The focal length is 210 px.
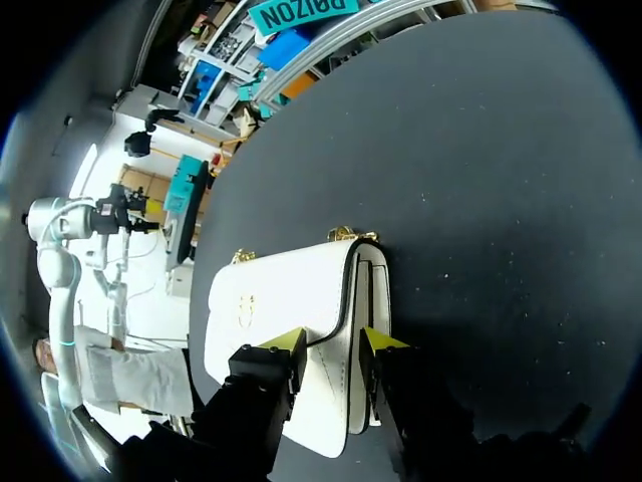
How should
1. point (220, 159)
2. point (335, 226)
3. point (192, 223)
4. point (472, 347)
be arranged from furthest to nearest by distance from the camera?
point (220, 159)
point (192, 223)
point (335, 226)
point (472, 347)

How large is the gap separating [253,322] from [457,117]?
0.747 ft

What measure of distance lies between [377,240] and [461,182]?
7.6cm

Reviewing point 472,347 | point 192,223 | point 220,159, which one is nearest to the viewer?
point 472,347

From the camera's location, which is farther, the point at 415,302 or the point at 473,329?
the point at 415,302

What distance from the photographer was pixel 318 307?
112 mm

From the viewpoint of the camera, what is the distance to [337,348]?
0.102 m

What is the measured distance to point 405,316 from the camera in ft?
0.417

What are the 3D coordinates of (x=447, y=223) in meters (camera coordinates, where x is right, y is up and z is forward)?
(0.076, 0.017, 0.122)

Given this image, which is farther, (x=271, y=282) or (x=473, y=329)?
(x=271, y=282)

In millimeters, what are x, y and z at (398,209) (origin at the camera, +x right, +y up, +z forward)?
(50, 29, 149)

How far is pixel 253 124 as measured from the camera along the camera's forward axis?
2107mm

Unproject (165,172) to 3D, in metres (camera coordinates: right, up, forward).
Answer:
(-2.491, 1.156, 2.311)

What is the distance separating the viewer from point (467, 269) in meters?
0.107

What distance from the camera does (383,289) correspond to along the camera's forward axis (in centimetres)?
13.6

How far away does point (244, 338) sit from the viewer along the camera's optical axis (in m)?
0.144

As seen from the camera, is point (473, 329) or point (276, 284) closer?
point (473, 329)

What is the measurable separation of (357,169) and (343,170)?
0.018m

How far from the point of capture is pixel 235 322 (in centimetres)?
15.8

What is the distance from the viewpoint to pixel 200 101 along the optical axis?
84.60 inches

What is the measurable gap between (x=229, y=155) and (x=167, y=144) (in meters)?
1.128

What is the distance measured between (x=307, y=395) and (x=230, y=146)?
147.44 inches

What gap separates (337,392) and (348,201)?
0.491 feet
